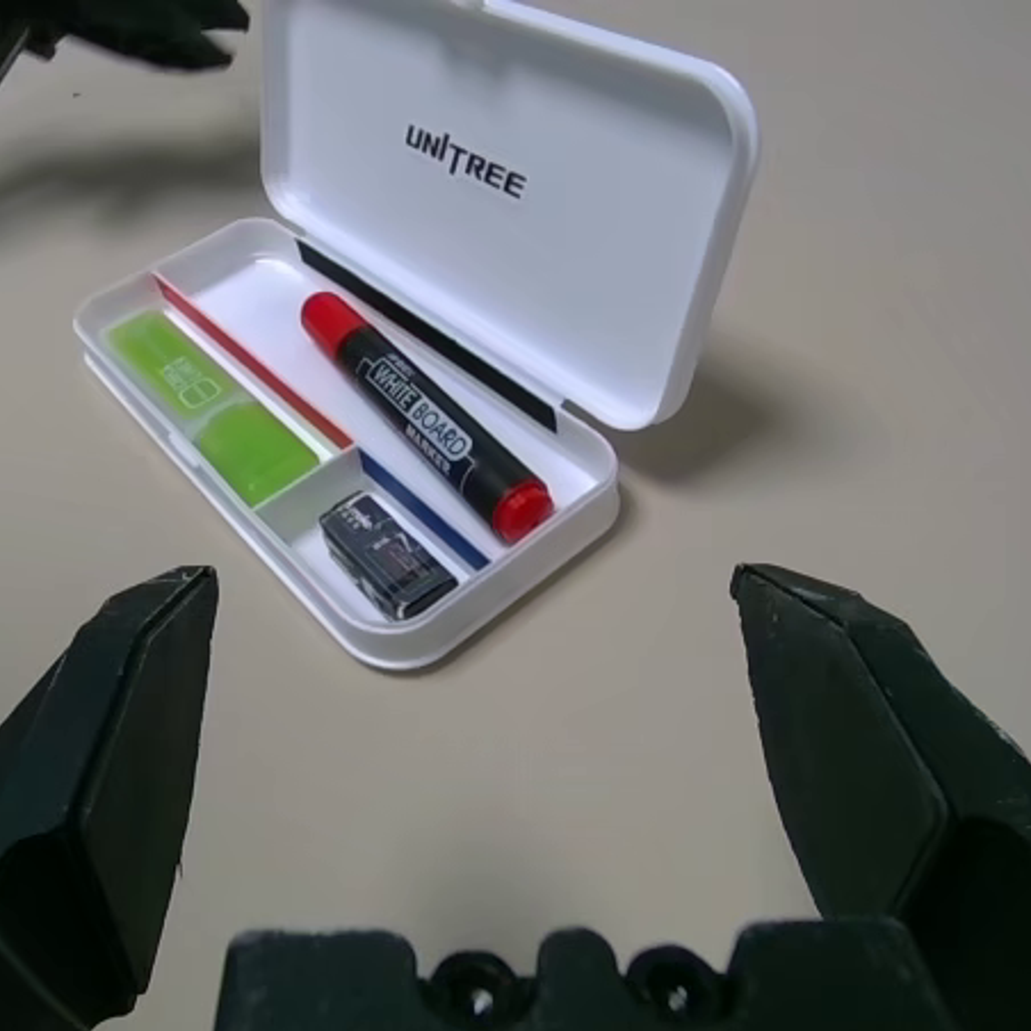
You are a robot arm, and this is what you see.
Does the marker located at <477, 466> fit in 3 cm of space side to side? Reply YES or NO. YES
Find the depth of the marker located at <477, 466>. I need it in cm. 23 cm
